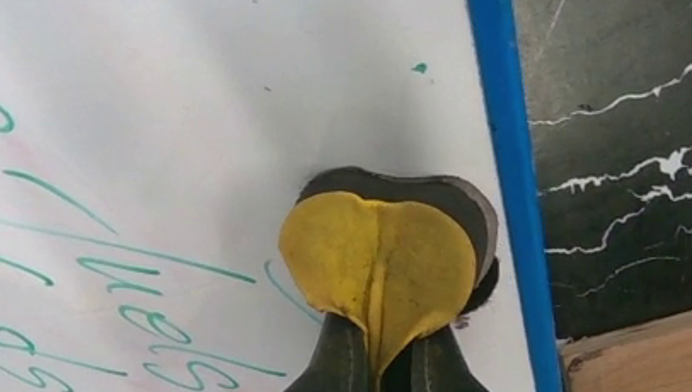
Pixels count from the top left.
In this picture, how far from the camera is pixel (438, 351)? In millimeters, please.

115 mm

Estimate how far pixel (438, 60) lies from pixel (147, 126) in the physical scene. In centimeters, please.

5.7 cm

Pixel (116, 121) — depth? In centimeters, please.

13.9 cm

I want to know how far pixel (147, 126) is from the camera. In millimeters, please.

138 mm

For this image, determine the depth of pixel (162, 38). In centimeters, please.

12.2 cm

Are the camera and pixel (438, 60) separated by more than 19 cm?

nope

